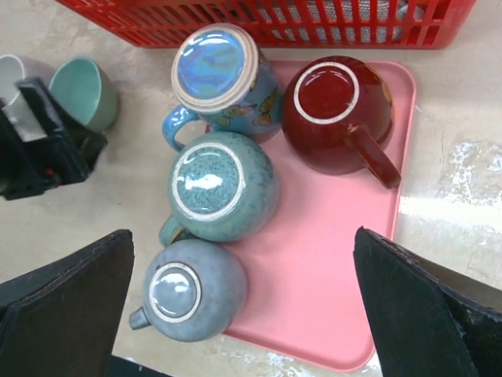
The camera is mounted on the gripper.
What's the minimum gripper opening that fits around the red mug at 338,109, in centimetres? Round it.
I'd estimate 10 cm.
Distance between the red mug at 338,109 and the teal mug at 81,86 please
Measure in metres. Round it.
Around 0.35 m.
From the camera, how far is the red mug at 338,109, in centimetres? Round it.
Around 32 cm.
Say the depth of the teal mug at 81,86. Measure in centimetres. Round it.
It's about 49 cm away.
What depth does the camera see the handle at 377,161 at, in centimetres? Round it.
The camera is 33 cm from the handle at 377,161.
